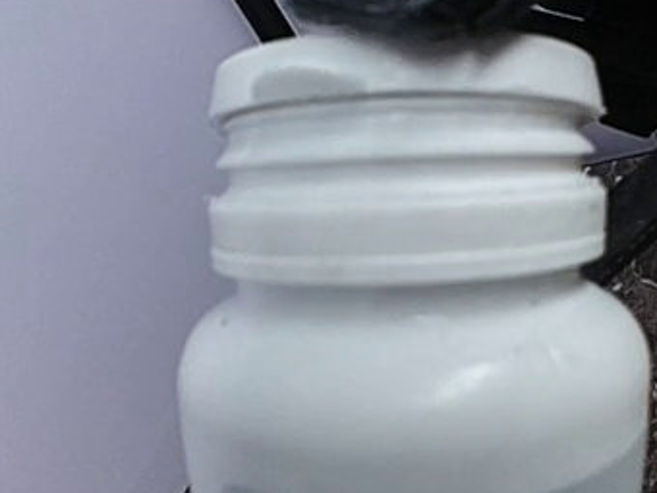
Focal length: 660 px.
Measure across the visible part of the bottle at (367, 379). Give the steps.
Real size ≈ 4.4 cm
Opposite edges: (178, 379), (650, 379)
Size in the image = 650 - 178 = 472 px
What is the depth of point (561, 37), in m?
0.13
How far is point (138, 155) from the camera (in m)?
0.62
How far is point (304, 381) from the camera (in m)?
0.05
